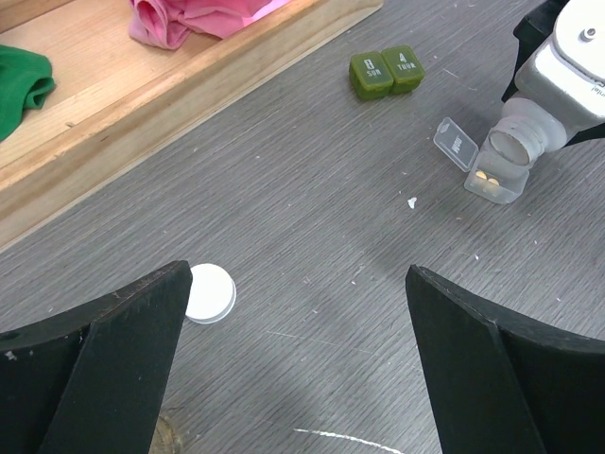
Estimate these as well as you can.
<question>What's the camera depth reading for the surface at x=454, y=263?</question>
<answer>0.271 m</answer>
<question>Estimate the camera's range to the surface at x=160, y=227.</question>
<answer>0.280 m</answer>
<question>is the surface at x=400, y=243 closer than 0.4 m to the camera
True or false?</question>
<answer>true</answer>
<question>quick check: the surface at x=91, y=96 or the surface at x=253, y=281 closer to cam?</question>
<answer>the surface at x=253, y=281</answer>
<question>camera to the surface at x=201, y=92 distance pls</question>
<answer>0.298 m</answer>
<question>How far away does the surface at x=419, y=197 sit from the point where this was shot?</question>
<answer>0.294 m</answer>
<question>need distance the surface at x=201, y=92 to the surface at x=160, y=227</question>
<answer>0.114 m</answer>
